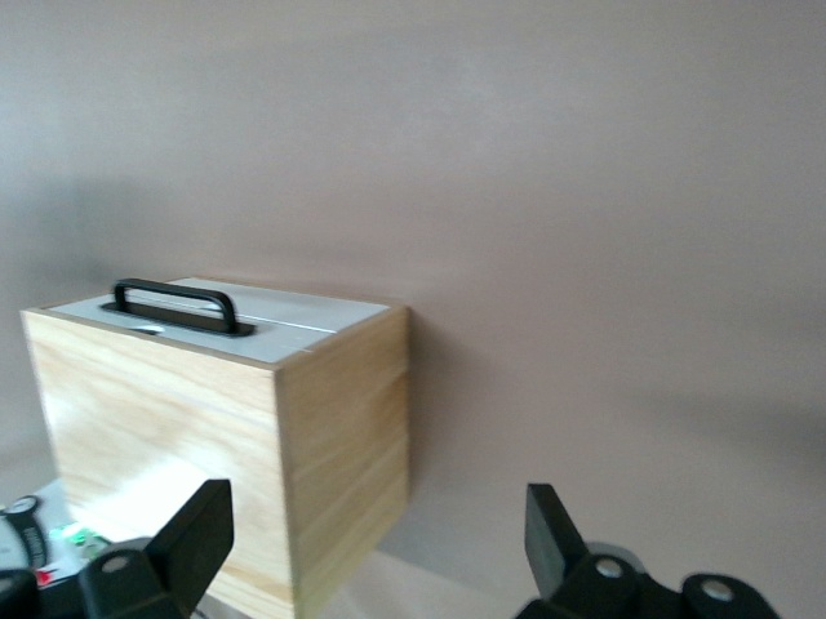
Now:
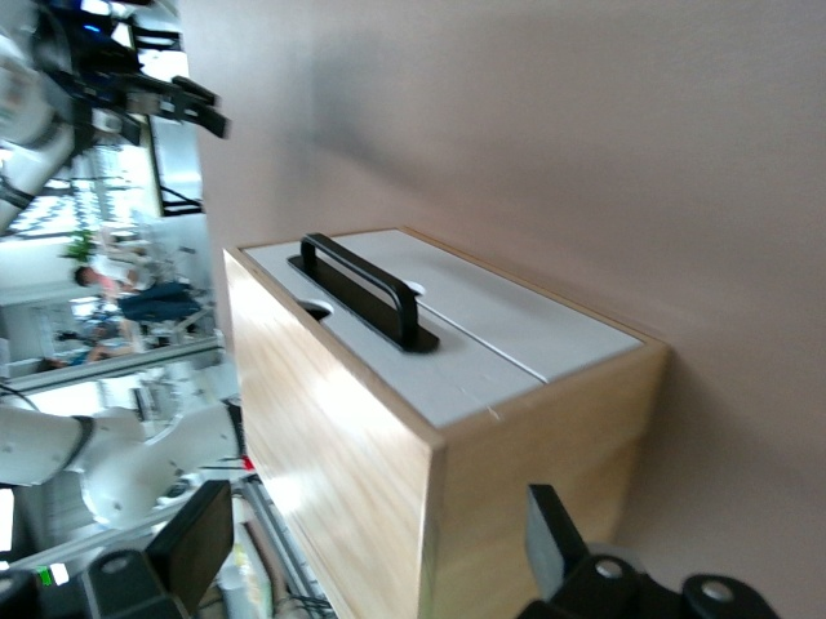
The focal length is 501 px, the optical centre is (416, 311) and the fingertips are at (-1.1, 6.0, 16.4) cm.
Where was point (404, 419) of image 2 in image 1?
[249, 364]
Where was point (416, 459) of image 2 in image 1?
[263, 385]
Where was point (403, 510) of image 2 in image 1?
[259, 432]
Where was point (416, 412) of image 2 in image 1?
[255, 360]
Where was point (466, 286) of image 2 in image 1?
[263, 300]
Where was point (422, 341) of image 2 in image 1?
[243, 330]
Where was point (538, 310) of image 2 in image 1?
[319, 302]
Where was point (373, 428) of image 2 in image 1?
[225, 385]
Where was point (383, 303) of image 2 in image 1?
[202, 316]
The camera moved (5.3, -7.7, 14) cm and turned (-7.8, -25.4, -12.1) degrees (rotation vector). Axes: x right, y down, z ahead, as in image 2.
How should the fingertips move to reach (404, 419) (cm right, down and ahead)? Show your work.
Match in image 1: (249, 364)
Lens distortion: small
Without the rotation = (249, 364) rotated by (7.8, 25.4, 12.1) degrees = (476, 283)
Disparity in y = 283 - 419 = -136 px
Pixels from centre = 283 - 311 = -28 px
Depth = (focal length · move down - pixels from centre · move ahead) / disparity = (501 · (-7.7) - (-28) · 14) / (-136) = (-3857.7 - (-392)) / (-136) = -3465.7 / (-136) = 25.5 cm
Right of the camera = (x - centre x) · depth / focal length = (404 - 416) · 25.5 / 501 = -0.6 cm
Down from the camera = (y - centre y) · depth / focal length = (419 - 311) · 25.5 / 501 = 5.5 cm
Offset = (right, down, depth) - fingertips = (-0.6, 5.5, 25.5) - (-1.1, 6.0, 16.4) = (0.5, -0.5, 9.1) cm
Between the fingers? no
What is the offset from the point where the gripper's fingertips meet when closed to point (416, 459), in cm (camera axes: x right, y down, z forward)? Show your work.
Match in image 1: (263, 385)
Lens distortion: small
Without the rotation = (263, 385) rotated by (7.8, 25.4, 12.1) degrees = (485, 305)
Disparity in y = 305 - 459 = -154 px
Pixels from centre = 305 - 311 = -6 px
Depth = (focal length · move down - pixels from centre · move ahead) / disparity = (501 · (-7.7) - (-6) · 14) / (-154) = (-3857.7 - (-84)) / (-154) = -3773.7 / (-154) = 24.5 cm
Right of the camera = (x - centre x) · depth / focal length = (416 - 416) · 24.5 / 501 = 0.0 cm
Down from the camera = (y - centre y) · depth / focal length = (459 - 311) · 24.5 / 501 = 7.2 cm
Offset = (right, down, depth) - fingertips = (0.0, 7.2, 24.5) - (-1.1, 6.0, 16.4) = (1.1, 1.2, 8.1) cm
Between the fingers? no
